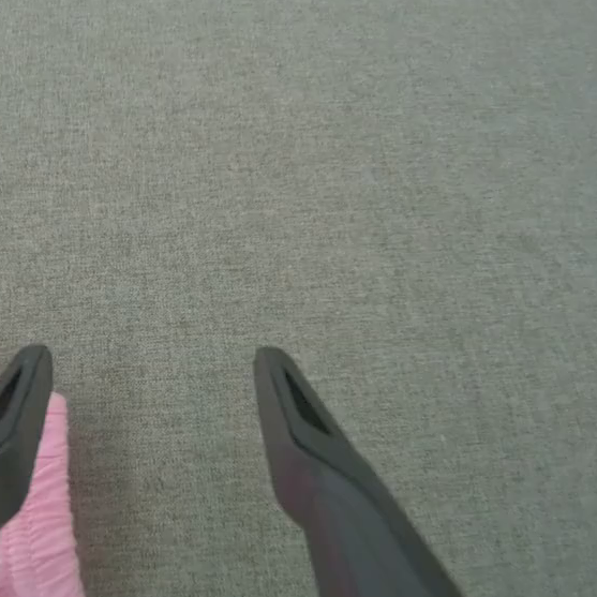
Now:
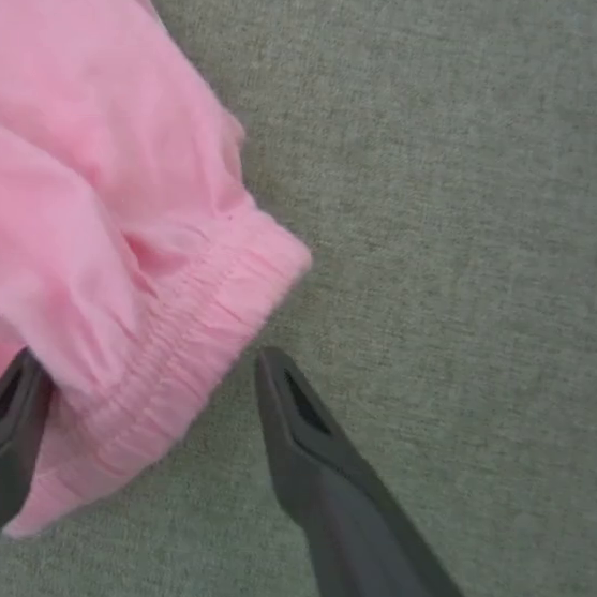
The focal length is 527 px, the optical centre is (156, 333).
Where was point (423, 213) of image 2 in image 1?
hidden
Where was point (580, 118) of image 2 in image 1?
[115, 373]
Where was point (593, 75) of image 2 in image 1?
[121, 335]
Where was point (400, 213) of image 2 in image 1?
out of view
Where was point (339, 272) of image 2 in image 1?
out of view
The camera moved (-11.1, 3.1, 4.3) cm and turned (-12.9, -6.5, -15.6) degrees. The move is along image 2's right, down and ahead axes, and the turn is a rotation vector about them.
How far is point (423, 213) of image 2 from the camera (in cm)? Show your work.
Same point in image 1: hidden, so can't triangulate
Depth by eye: about 14.4 cm
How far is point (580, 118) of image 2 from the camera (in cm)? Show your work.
Same point in image 1: (115, 373)
Lens distortion: too large to triangulate
Depth by eye: about 14.5 cm
